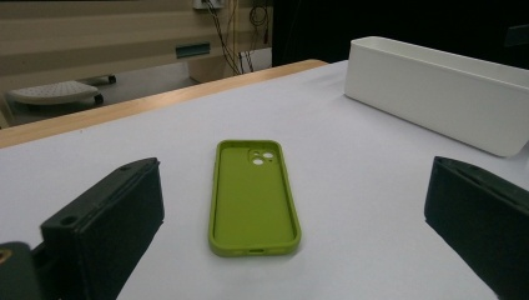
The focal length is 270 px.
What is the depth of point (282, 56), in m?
1.521
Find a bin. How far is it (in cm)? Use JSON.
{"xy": [438, 103], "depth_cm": 38.0}
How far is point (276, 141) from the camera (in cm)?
33.3
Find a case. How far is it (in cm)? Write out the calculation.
Location: (253, 195)
Opposite edges: (212, 198), (292, 198)
Size in the image = 292 - 212 = 80 px
Real size ≈ 7.5 cm
Distance from the camera = focal length × real size / size in the image = 270 × 7.5 / 80 = 25.3 cm
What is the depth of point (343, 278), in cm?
20.4
